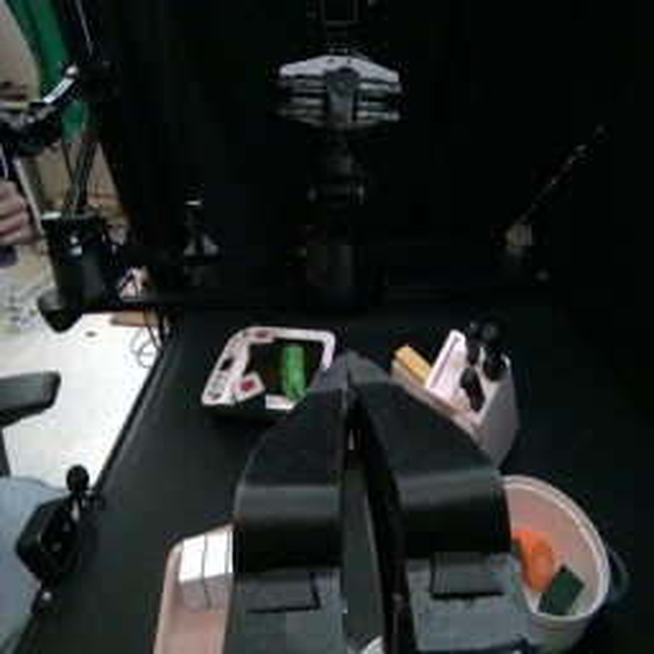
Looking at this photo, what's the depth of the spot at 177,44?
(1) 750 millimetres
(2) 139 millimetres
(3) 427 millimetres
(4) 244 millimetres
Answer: (1) 750 millimetres
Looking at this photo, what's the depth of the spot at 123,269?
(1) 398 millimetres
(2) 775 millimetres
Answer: (2) 775 millimetres
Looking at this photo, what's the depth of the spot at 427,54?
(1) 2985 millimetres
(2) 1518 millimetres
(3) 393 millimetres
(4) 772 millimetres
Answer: (4) 772 millimetres
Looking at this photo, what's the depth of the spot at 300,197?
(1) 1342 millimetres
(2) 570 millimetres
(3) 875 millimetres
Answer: (3) 875 millimetres
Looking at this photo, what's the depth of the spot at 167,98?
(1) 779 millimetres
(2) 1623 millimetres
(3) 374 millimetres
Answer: (1) 779 millimetres
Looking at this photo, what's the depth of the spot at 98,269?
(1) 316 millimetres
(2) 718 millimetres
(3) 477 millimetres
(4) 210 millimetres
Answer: (2) 718 millimetres
